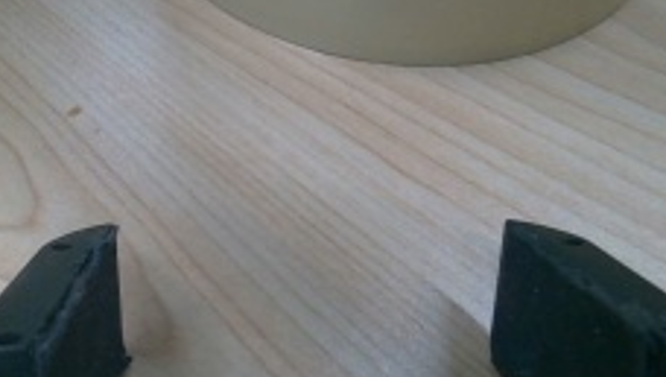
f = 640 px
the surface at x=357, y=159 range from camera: 12.8 cm
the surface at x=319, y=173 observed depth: 12.6 cm
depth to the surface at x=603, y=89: 14.5 cm
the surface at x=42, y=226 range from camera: 11.3 cm
